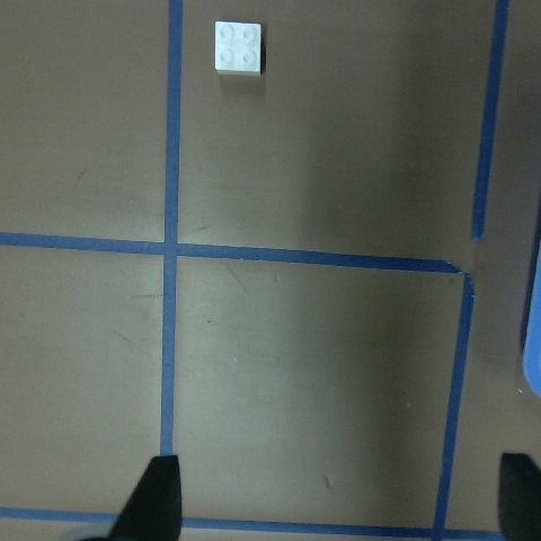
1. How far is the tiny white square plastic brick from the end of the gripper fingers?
About 0.31 m
